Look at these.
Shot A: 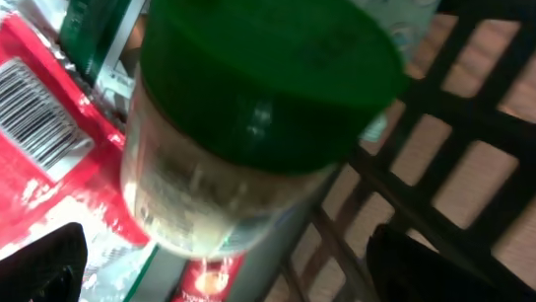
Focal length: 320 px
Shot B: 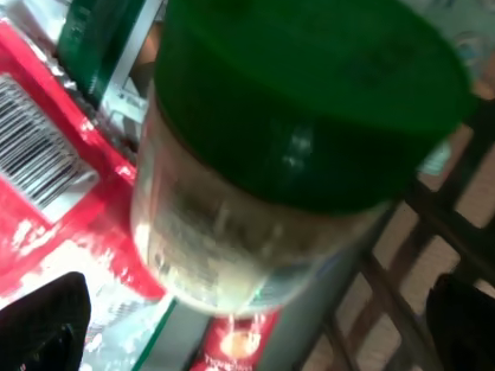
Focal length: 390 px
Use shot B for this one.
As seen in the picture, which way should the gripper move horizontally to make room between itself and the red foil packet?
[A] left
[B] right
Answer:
[B]
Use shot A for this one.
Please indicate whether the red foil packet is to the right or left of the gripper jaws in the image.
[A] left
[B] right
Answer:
[A]
